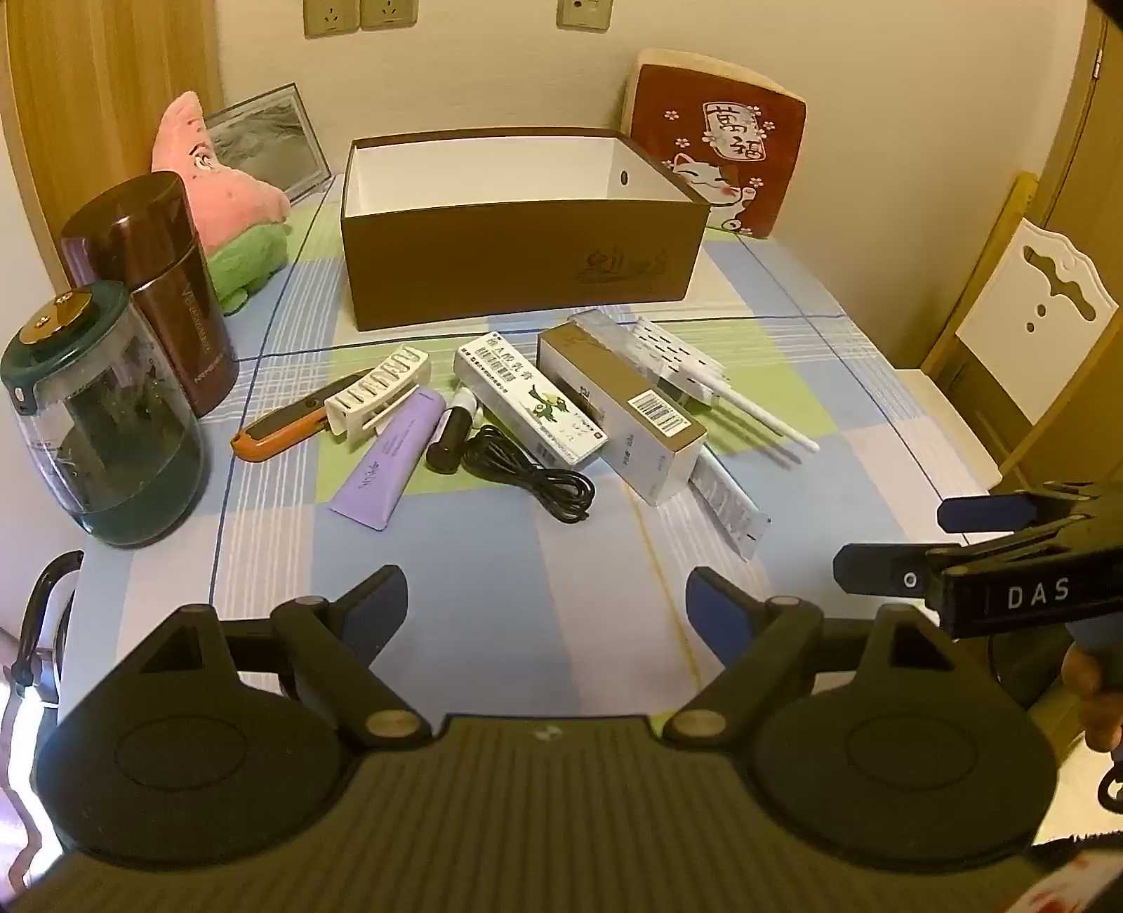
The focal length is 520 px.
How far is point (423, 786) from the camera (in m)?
0.048
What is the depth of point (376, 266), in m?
0.416
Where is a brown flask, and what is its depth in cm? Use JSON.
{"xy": [134, 236], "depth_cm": 25.4}
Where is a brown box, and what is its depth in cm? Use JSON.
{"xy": [457, 223], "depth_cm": 40.7}
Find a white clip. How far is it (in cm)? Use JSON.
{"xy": [356, 410], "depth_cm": 33.9}
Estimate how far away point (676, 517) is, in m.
0.357
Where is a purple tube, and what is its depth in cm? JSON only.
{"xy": [372, 489], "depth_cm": 33.8}
